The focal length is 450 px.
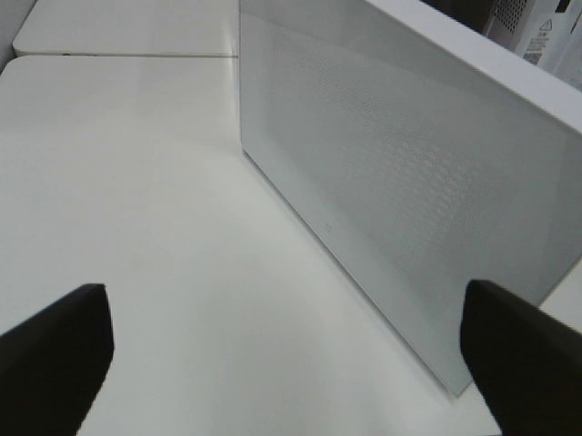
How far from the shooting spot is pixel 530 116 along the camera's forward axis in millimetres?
221

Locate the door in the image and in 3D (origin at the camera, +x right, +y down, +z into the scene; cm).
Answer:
[408, 183], at (8.3, -1.1, 31.1)

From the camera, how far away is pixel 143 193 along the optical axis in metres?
0.49

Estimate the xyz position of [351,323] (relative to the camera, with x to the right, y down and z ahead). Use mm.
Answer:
(55, 111, 396)

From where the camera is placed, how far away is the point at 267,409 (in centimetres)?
34.4

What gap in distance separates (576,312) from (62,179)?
535 millimetres

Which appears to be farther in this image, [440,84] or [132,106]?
[132,106]

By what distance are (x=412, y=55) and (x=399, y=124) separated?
0.05 m

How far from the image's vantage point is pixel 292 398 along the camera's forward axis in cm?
35.0

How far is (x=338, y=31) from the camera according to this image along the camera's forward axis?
31.6cm

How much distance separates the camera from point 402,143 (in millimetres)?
302

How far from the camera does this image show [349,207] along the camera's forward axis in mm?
386

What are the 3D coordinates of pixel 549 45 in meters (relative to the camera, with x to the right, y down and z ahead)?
(0.284, -0.167, 0.495)

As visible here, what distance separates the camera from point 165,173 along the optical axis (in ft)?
1.68

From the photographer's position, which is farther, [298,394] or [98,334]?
[298,394]

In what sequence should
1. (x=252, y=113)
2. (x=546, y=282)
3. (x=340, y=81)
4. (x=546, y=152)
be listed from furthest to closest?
1. (x=252, y=113)
2. (x=340, y=81)
3. (x=546, y=282)
4. (x=546, y=152)

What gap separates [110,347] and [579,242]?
0.711ft

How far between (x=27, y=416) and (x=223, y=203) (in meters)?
0.40
